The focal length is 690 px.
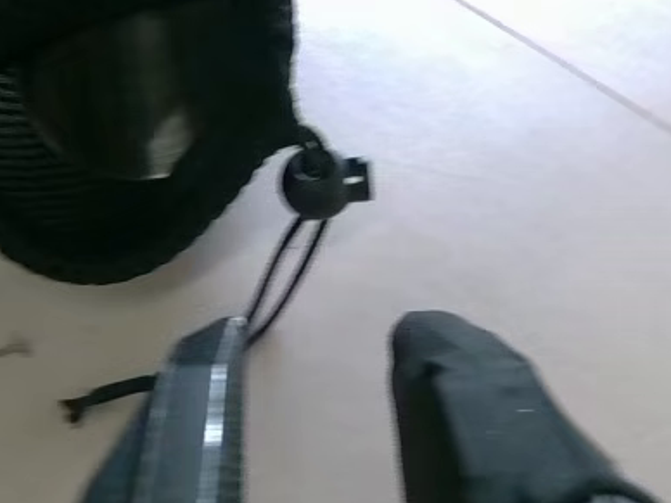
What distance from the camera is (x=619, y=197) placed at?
0.207m

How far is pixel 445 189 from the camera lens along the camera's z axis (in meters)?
0.195

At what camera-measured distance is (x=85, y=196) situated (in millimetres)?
143

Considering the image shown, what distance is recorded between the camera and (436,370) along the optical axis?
0.075 meters

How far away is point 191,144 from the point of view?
0.140m

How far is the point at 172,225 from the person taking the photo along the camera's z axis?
0.474ft

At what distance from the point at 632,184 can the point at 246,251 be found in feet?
0.388

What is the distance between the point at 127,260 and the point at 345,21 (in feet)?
0.424

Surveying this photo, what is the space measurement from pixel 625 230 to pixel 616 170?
2.4cm

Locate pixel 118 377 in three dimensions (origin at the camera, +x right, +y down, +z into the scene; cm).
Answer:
(-4.6, 2.7, 14.3)

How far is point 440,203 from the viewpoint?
19.1 centimetres

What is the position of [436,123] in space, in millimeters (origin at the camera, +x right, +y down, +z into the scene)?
(30, -38, 211)

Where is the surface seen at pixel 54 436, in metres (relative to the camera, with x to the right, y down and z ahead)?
(-0.057, 0.038, 0.133)

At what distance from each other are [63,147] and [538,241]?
12.3cm

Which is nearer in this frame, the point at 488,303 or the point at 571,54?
the point at 488,303

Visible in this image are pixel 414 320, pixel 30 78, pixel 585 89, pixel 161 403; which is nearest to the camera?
pixel 161 403

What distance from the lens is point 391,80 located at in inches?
8.64

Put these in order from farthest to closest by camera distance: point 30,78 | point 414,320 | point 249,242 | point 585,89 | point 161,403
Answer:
point 585,89 → point 249,242 → point 30,78 → point 414,320 → point 161,403

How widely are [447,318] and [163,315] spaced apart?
0.084m

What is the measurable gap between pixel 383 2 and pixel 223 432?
0.684 feet

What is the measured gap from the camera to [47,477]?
0.417 feet

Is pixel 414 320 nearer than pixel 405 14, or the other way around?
pixel 414 320

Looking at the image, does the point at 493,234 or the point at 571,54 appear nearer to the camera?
the point at 493,234
